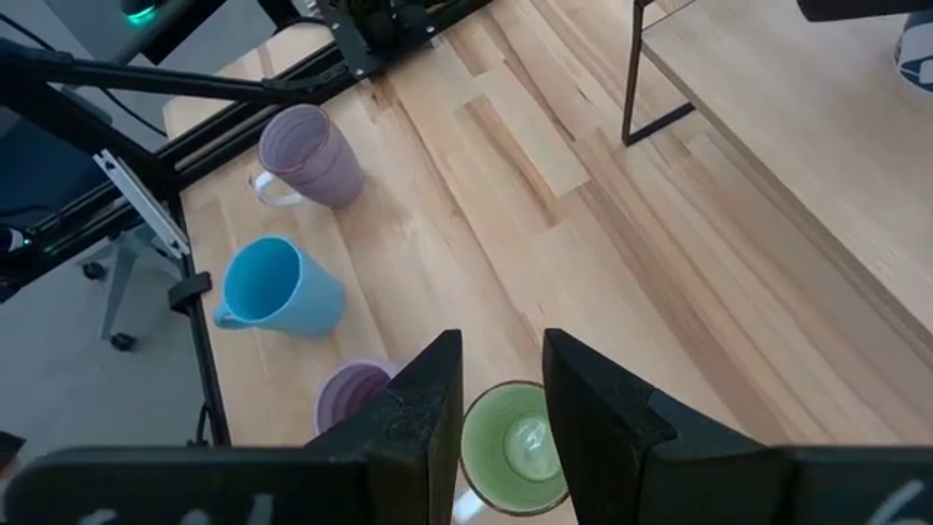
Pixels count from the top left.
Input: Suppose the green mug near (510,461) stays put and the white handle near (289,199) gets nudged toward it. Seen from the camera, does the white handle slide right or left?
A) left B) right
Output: B
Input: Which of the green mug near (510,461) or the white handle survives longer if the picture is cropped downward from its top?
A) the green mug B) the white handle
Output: A
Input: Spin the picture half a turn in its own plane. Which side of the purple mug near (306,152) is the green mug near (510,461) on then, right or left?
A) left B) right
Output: A
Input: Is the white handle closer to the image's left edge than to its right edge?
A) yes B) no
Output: A
